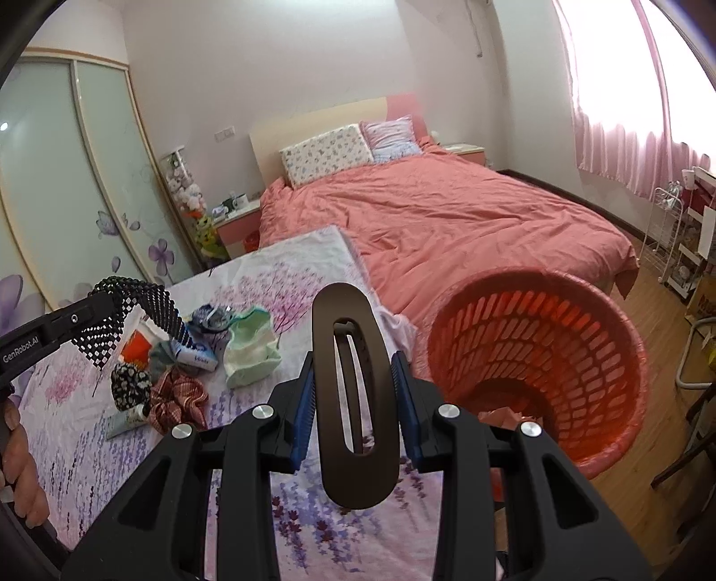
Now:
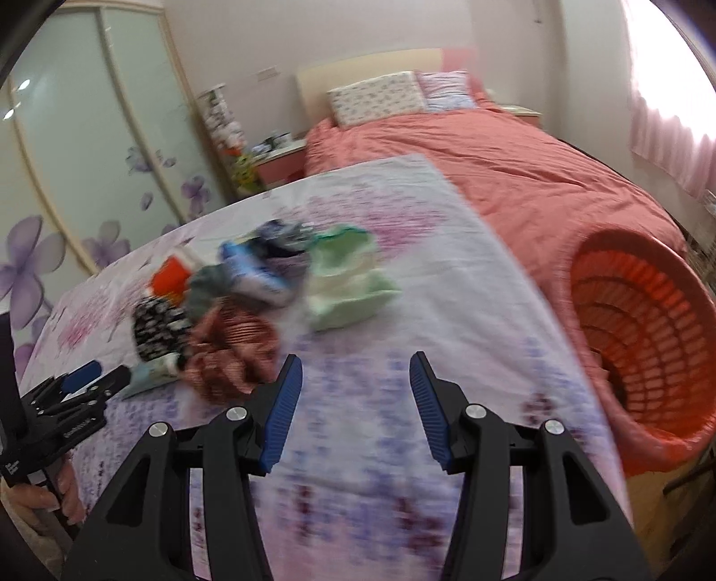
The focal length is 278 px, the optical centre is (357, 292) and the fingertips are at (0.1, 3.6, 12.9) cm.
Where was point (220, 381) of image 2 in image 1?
[170, 422]
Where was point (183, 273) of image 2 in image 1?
[146, 345]
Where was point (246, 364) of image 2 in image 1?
[185, 410]
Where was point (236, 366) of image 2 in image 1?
[179, 412]
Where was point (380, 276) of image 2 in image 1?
[272, 348]
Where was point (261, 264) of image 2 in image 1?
[196, 341]
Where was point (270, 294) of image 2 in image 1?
[202, 363]
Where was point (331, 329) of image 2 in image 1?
[240, 387]
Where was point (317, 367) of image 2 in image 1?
[231, 413]
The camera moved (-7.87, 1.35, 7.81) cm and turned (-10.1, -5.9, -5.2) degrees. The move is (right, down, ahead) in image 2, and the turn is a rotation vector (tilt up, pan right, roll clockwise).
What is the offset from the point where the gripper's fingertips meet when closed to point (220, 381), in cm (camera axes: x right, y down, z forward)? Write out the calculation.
Match in image 1: (170, 422)
Lens distortion: too large to triangulate
Depth by eye ~ 15.7 cm
Right of the camera ~ -8.9 cm
Down from the camera ~ 5.8 cm
Offset = (right, down, depth) - fingertips = (-8.9, 5.8, 15.7) - (0.1, 3.6, 12.9) = (-9.0, 2.2, 2.8) cm
Would closing now pinch that exact spot? no
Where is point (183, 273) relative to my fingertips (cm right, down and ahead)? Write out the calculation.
Match in image 1: (146, 345)
Lens distortion: too large to triangulate
Depth by eye ~ 25.8 cm
Right of the camera ~ -19.0 cm
Down from the camera ~ -2.0 cm
Offset = (right, down, depth) - fingertips = (-19.0, -2.0, 25.8) - (0.1, 3.6, 12.9) = (-19.1, -5.6, 12.9) cm
Would closing now pinch that exact spot? no
